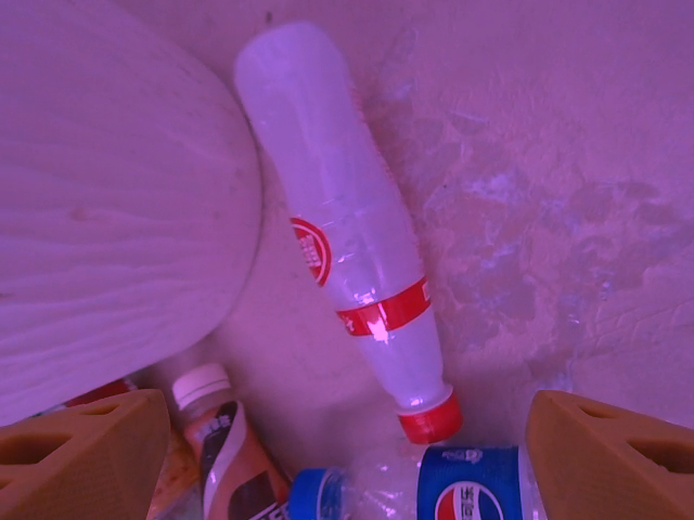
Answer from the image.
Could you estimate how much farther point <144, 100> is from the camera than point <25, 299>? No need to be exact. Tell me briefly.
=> By about 43 millimeters.
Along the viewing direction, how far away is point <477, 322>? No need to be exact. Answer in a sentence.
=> The camera is 218 millimeters from point <477, 322>.
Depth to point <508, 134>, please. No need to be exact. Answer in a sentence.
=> Point <508, 134> sits about 209 millimeters away.
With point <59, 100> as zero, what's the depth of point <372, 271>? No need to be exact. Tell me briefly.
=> Roughly 51 millimeters.
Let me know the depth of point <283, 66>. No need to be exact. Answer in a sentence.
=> The depth is 188 millimeters.
